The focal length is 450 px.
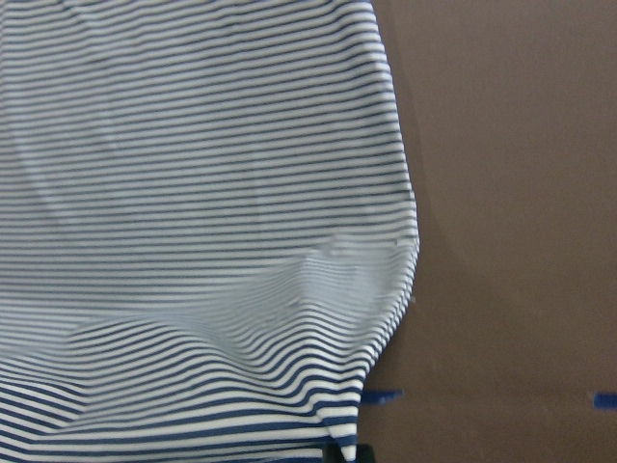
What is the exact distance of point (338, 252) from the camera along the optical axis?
29.5 centimetres

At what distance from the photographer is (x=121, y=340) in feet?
0.943

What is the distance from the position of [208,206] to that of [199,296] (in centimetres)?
6.5

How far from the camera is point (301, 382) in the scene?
7.64 inches

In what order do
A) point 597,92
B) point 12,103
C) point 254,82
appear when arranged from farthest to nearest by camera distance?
1. point 12,103
2. point 254,82
3. point 597,92

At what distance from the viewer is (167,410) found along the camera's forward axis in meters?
0.218

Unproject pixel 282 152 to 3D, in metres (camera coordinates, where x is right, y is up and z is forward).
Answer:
(-0.019, 0.053, 0.309)

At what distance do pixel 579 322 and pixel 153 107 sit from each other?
0.325 m

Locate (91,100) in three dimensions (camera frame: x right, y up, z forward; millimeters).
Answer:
(-170, 101, 347)

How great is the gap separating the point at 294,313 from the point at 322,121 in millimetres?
133

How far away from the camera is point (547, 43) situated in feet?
0.882

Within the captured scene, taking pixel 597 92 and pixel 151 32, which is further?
pixel 151 32

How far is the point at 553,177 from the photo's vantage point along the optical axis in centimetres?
27.3

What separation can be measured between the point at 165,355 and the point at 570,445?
0.803 ft

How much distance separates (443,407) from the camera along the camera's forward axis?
28.8cm

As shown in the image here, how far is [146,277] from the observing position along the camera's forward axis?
0.337 m

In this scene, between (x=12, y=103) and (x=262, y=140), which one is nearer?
(x=262, y=140)

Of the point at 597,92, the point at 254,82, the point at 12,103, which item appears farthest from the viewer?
the point at 12,103

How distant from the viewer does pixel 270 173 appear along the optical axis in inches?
12.27

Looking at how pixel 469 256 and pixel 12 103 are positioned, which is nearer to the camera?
pixel 469 256

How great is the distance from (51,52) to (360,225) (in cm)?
28.1

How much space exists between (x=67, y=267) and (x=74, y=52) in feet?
0.554

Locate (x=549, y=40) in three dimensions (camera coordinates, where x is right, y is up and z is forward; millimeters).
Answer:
(145, 115, 268)
